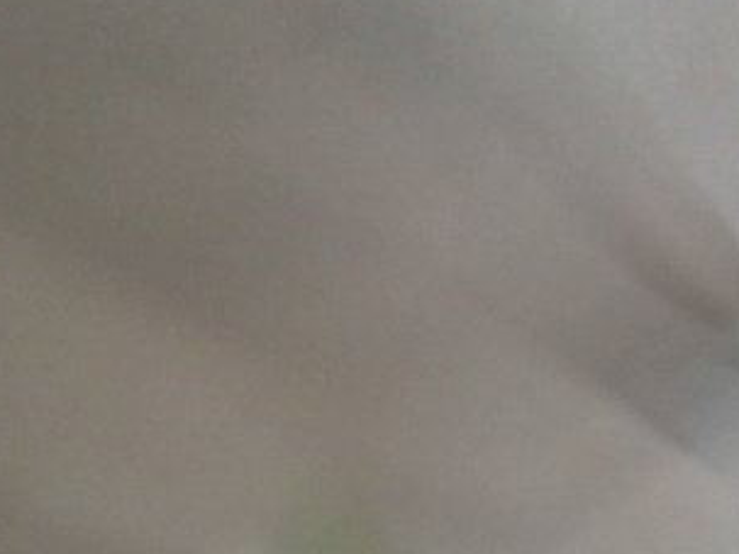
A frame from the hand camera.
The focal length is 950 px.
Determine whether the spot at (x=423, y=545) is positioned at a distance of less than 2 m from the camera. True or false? True
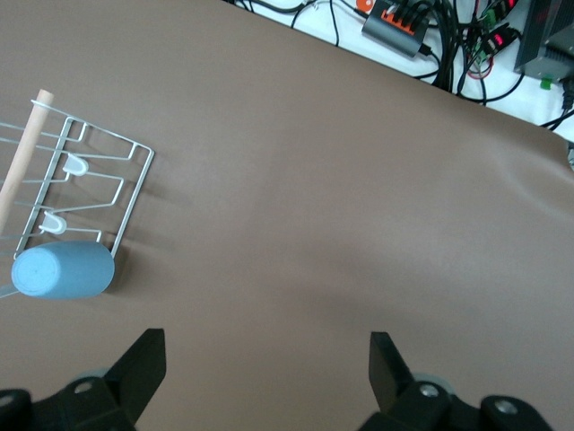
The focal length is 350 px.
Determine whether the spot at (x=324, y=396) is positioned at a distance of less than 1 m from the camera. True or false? True
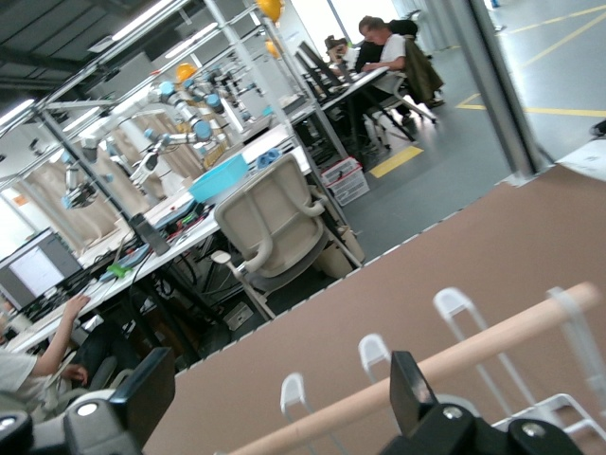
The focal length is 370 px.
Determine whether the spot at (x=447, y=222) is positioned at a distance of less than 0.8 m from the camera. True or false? True
